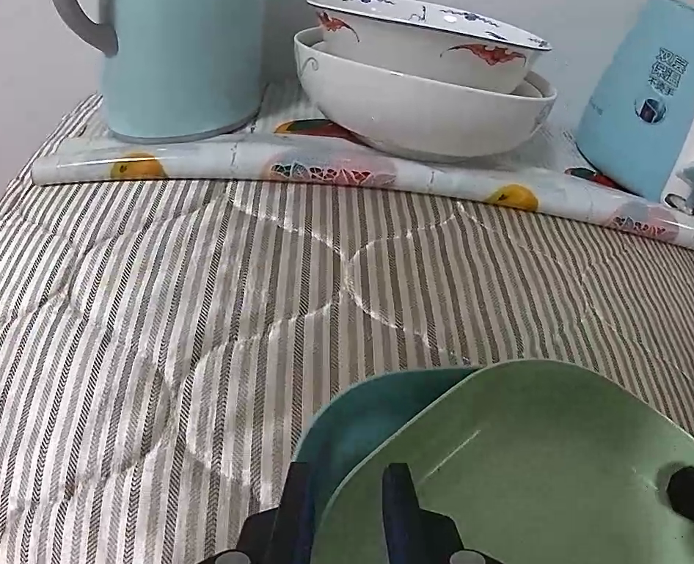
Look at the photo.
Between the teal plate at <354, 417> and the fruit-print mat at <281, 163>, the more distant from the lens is the fruit-print mat.
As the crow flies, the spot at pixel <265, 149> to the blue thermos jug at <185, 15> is 11 centimeters.
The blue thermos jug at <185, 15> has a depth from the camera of 24 centimeters.
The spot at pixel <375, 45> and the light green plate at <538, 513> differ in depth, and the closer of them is the light green plate at <538, 513>.
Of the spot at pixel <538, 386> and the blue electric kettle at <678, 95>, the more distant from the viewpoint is the blue electric kettle at <678, 95>.
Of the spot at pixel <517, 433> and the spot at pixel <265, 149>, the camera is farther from the spot at pixel <265, 149>.
